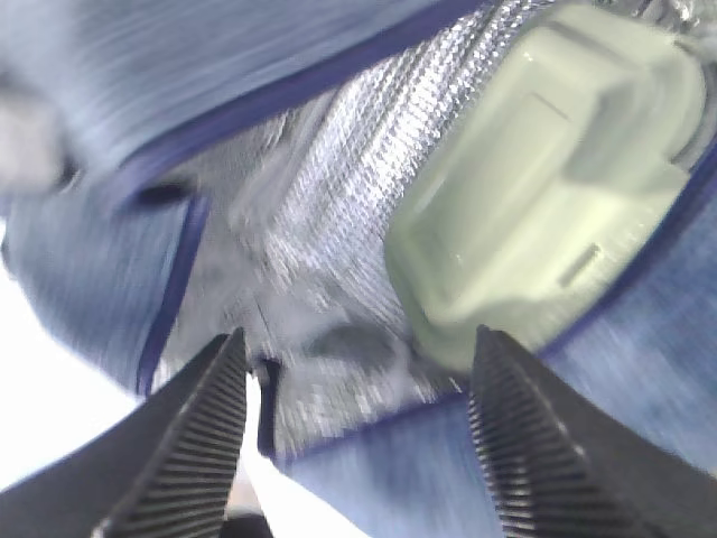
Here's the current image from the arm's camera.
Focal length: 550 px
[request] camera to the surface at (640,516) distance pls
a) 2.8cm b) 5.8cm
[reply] b) 5.8cm
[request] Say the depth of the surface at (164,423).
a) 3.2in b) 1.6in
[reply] a) 3.2in
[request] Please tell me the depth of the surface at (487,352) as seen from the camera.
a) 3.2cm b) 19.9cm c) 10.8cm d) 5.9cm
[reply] c) 10.8cm
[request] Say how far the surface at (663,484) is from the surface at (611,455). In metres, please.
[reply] 0.008m
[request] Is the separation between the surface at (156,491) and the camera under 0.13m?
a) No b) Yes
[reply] b) Yes
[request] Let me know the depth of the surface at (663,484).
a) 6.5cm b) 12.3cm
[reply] a) 6.5cm
